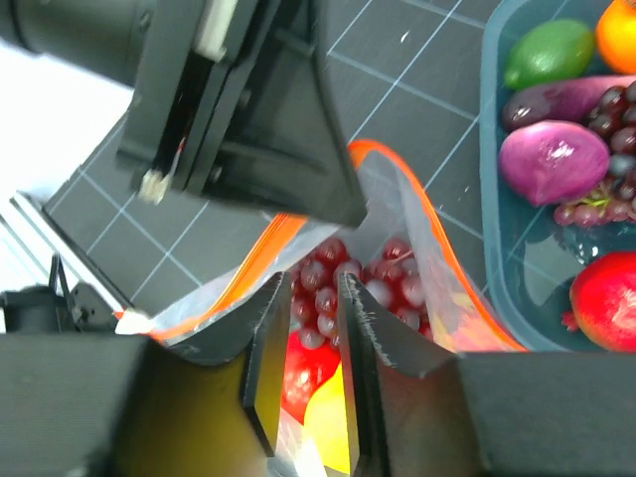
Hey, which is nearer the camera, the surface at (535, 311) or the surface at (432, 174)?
The surface at (535, 311)
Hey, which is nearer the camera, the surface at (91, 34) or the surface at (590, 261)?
The surface at (91, 34)
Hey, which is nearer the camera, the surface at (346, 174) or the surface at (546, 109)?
The surface at (346, 174)
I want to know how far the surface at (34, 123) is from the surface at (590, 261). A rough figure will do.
703 mm
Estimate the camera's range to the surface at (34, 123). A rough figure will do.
546 mm
